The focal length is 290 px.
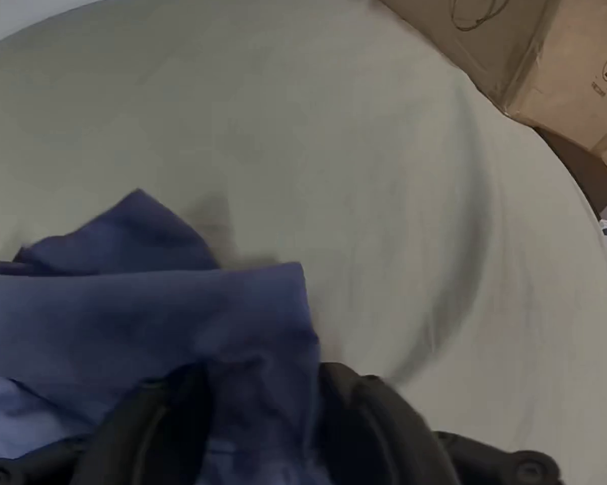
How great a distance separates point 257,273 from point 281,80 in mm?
175

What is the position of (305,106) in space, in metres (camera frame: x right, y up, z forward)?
(0.004, 0.098, 0.195)

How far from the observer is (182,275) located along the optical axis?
107 mm

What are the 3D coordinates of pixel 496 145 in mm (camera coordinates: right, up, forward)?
(179, 86, 219)

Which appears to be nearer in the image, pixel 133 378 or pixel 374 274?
pixel 133 378

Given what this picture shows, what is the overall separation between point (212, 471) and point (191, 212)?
117 mm

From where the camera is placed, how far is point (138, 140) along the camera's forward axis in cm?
15.7

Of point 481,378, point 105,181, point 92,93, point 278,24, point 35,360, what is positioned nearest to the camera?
point 35,360

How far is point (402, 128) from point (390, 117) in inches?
0.54

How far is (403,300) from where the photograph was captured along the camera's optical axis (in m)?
0.128

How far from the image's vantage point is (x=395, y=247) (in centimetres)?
14.2

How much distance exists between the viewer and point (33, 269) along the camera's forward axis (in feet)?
0.322

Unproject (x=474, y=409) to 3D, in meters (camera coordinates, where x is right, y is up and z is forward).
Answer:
(0.082, -0.076, 0.106)

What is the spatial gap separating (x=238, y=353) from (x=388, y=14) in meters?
0.600

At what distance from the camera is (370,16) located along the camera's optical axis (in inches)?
15.15

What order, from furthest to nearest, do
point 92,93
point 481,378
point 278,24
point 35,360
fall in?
point 278,24
point 92,93
point 481,378
point 35,360

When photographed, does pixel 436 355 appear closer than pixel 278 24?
Yes

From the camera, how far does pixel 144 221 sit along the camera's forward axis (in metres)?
0.123

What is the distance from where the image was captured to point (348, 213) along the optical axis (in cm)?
14.8

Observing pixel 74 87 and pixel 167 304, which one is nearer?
pixel 167 304

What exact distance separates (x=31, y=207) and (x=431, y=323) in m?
0.232

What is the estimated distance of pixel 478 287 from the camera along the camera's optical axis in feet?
0.453

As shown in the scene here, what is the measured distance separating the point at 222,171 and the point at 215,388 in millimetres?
110
